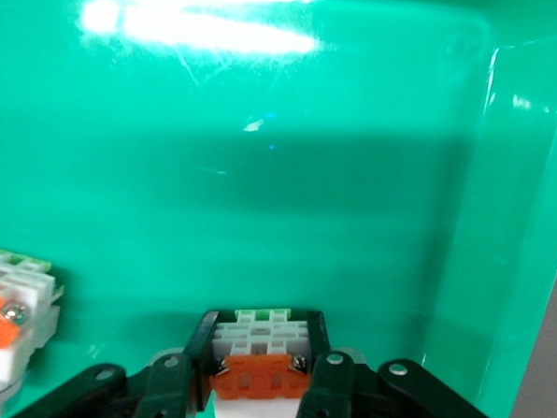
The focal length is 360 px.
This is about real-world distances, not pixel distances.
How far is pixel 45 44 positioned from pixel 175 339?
0.127m

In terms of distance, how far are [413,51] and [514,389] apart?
0.435ft

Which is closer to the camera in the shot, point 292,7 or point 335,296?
point 292,7

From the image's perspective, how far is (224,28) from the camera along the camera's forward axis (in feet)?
0.411

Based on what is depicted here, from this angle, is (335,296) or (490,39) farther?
(335,296)

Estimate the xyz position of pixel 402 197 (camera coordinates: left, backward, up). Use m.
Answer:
(-0.049, -0.143, 0.004)

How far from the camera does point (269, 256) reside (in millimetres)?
151

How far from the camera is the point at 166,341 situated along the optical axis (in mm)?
164

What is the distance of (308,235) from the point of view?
148mm

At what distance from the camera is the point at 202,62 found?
0.129 meters

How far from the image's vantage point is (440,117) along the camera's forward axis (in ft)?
0.439

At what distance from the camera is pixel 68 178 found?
0.141 m

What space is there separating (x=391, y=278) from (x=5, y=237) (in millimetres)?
161

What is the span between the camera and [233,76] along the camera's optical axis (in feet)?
0.426

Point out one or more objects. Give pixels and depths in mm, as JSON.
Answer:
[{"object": "orange-red block", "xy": [260, 367], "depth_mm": 131}]

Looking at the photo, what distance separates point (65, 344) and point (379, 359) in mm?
144

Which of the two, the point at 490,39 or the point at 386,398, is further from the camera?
the point at 490,39

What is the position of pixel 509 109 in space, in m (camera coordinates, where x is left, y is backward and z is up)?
(-0.081, -0.124, 0.035)
